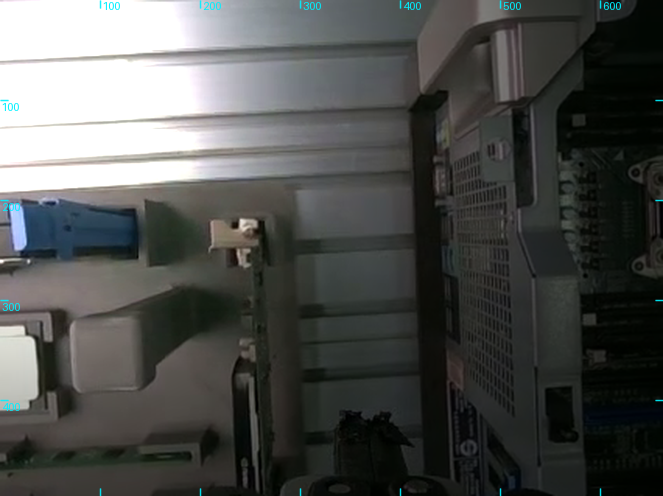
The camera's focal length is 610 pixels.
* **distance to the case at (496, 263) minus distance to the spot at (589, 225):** -10.5 cm
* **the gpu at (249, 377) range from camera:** 30.1 cm
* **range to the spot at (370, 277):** 38.0 cm
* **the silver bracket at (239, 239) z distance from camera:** 25.2 cm
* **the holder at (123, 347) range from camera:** 23.1 cm
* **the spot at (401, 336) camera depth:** 38.1 cm
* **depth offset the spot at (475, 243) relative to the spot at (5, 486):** -8.3 cm
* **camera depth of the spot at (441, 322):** 36.2 cm
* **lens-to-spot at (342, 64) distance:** 37.5 cm
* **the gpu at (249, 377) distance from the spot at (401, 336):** 11.6 cm
